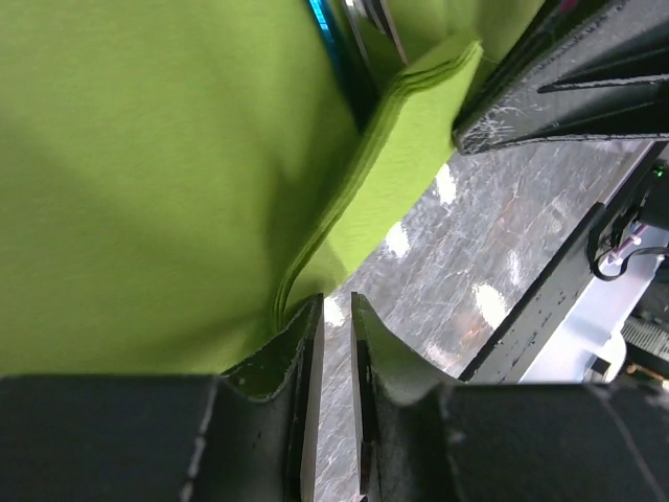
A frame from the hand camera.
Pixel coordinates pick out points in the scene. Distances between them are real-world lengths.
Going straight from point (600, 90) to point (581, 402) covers 14 centimeters.
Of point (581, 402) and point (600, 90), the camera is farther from point (600, 90).
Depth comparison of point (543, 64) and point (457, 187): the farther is point (457, 187).
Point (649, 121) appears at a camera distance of 14 centimeters.
